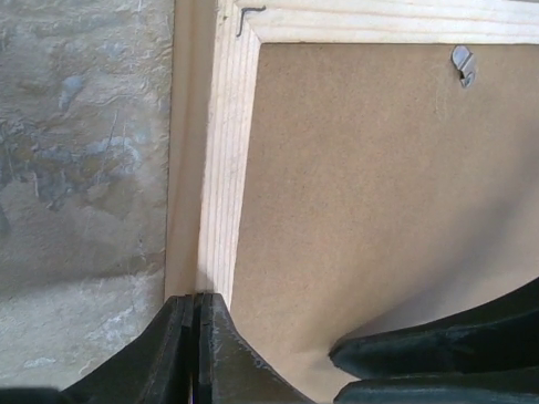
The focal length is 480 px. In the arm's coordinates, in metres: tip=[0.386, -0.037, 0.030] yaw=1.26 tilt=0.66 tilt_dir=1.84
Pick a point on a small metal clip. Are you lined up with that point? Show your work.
Small metal clip: at (464, 58)
Where the gripper would land, going straight down: (172, 278)
Error right in the picture ~ 0.133 m
Error up in the picture ~ 0.063 m
Picture right, in the arm's axes = (cos(yaw), sin(yaw)) = (cos(1.26), sin(1.26)) = (0.306, 0.952)
Picture up, in the arm's axes = (-sin(yaw), cos(yaw)) = (-0.952, 0.306)
Move = error right * picture right + error up * picture up = 0.133 * (0.306, 0.952) + 0.063 * (-0.952, 0.306) = (-0.019, 0.146) m
Target = tip + move = (0.386, -0.037) + (-0.019, 0.146) = (0.367, 0.109) m
Length of the move = sqrt((-0.019)**2 + 0.146**2) = 0.147 m
Lined up (within 0.02 m)? 0.147 >= 0.02, so no
